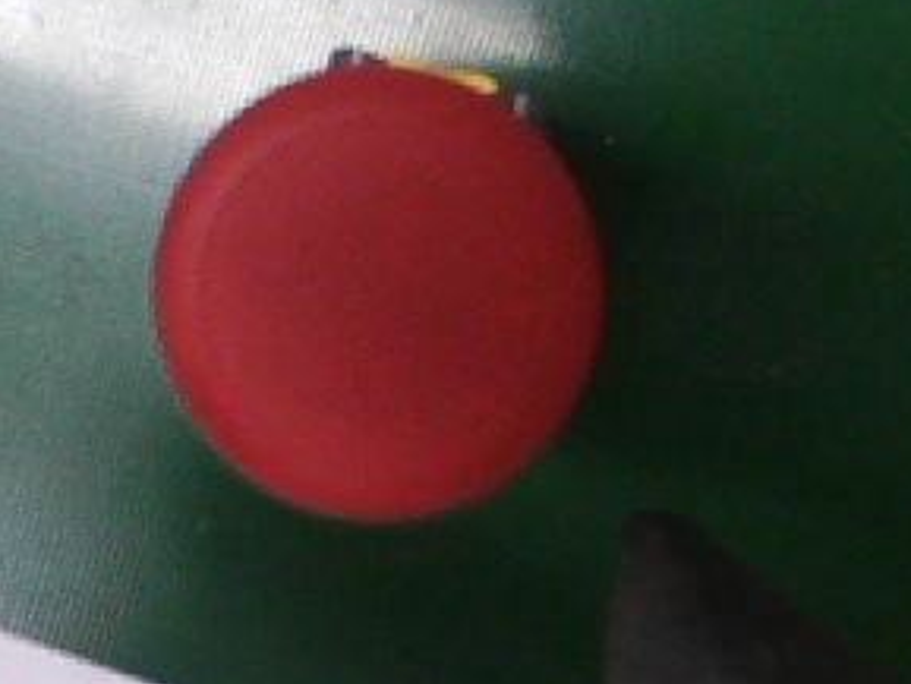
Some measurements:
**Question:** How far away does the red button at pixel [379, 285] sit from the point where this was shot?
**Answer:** 13.5 centimeters

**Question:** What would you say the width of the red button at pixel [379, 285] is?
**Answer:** 4.0 centimeters

